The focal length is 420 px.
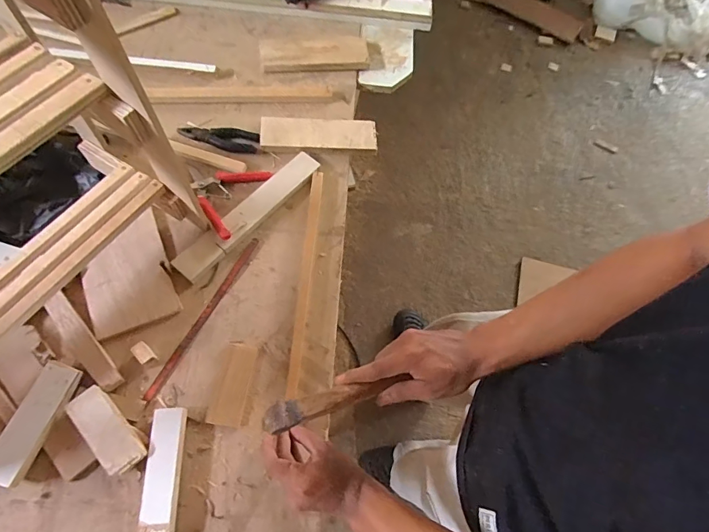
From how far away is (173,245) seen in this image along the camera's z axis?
0.680m

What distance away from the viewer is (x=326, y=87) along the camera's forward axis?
2.775ft

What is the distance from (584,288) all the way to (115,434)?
0.594 meters

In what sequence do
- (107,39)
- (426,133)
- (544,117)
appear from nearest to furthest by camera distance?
(107,39)
(426,133)
(544,117)

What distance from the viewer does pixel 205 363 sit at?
0.605 m

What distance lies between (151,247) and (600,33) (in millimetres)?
2500

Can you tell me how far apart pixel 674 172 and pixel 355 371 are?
1.948m

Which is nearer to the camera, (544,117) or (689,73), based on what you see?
(544,117)

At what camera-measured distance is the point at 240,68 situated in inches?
33.89

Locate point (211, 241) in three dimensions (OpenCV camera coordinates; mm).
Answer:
(-230, -39, 675)

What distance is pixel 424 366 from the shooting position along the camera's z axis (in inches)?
18.48

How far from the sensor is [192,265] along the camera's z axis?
66.3cm

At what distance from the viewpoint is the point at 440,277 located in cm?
151.9

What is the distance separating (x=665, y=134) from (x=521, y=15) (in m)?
0.919

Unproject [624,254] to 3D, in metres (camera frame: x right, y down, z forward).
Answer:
(0.272, -0.011, 0.423)

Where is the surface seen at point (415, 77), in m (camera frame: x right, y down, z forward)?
(0.265, -0.816, 1.821)

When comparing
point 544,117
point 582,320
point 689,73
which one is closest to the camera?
point 582,320

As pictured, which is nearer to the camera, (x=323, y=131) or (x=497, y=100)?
(x=323, y=131)

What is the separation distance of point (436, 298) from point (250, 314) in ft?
3.100

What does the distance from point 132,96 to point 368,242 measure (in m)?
1.131

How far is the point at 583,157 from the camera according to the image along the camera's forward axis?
1.784 meters

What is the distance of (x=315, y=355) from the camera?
0.628m

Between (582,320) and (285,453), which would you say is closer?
(582,320)
